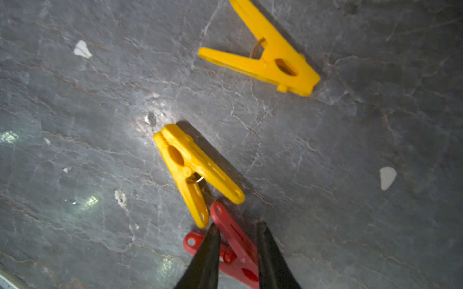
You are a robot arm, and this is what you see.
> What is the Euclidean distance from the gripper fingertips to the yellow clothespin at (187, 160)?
roughly 1.9 inches
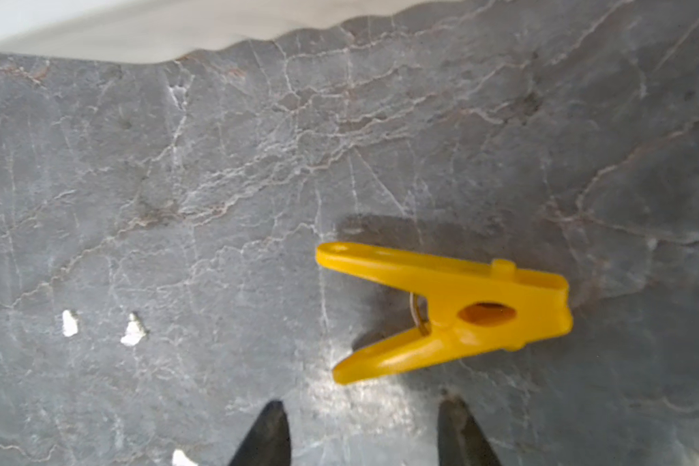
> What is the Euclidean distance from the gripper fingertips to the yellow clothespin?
roughly 1.5 inches
